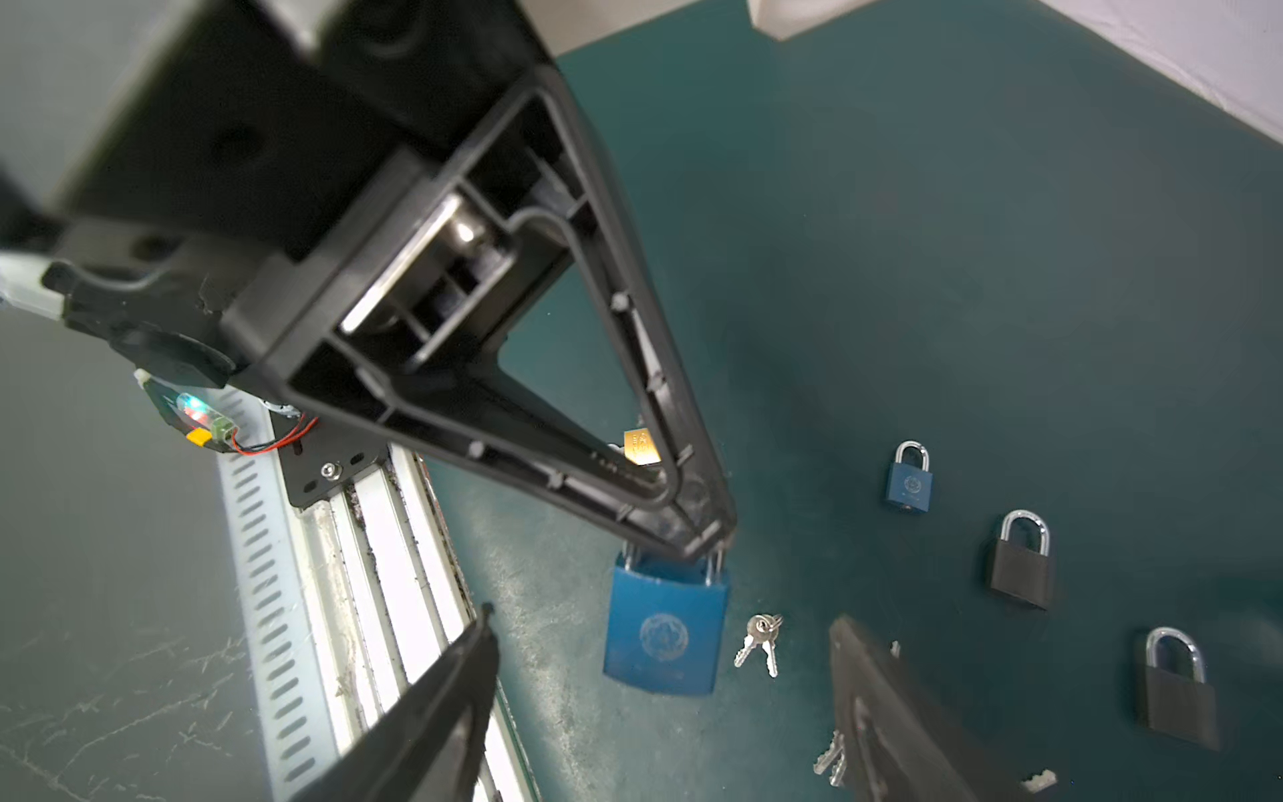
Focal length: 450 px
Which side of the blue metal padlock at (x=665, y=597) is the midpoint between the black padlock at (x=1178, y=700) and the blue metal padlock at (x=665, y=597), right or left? Right.
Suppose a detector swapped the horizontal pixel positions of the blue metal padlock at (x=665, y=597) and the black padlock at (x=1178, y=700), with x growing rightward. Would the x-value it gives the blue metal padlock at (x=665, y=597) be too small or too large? Too large.
